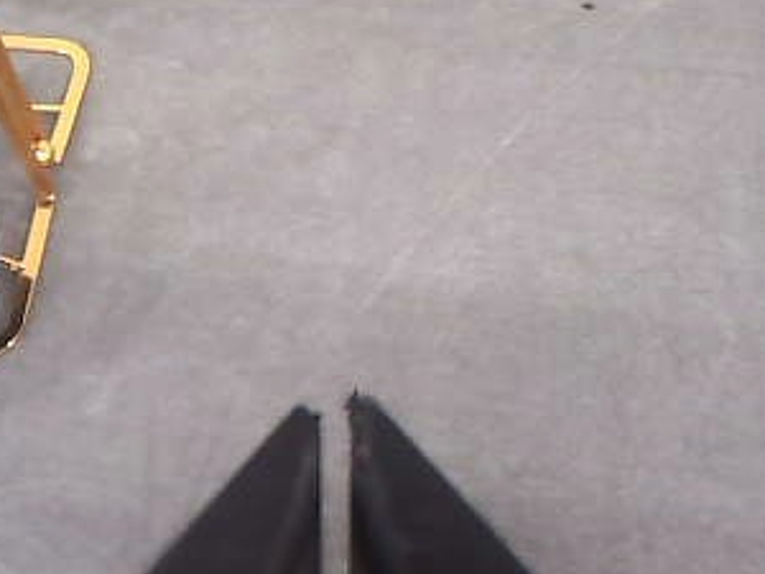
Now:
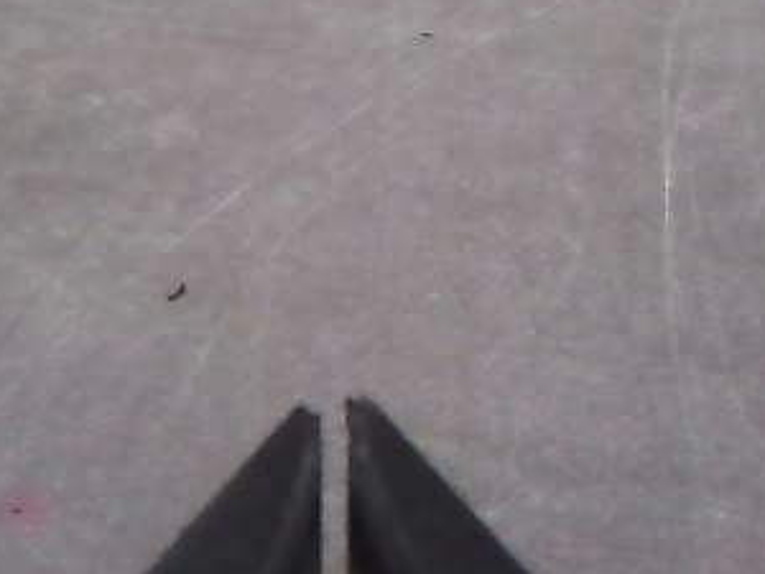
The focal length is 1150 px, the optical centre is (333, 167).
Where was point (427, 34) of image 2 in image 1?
[588, 5]
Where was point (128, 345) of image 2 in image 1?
hidden
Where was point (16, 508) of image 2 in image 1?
out of view
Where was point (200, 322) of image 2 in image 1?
hidden
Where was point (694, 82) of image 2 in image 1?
out of view
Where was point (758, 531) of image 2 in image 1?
out of view
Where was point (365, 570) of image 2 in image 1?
on the gripper
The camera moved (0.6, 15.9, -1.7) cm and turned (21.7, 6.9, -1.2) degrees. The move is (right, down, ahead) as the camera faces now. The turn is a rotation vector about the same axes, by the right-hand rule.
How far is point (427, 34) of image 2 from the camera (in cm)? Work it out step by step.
Match in image 1: (588, 5)
Lens distortion: small
Without the rotation = (588, 5) rotated by (-21.7, -6.9, 1.2) degrees = (446, 450)
Shift in y = 450 - 34 = 416 px
Pixels from centre = 450 - 167 = 283 px
Depth = (focal length * move down - pixels from centre * move ahead) / shift = (1150 * 15.9 - 283 * (-1.7)) / 416 = (18285 - (-481.1)) / 416 = 18766.1 / 416 = 45.1 cm
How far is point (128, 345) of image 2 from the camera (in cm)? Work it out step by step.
Match in image 1: hidden, so can't triangulate
Estimated depth ≈ 29.4 cm
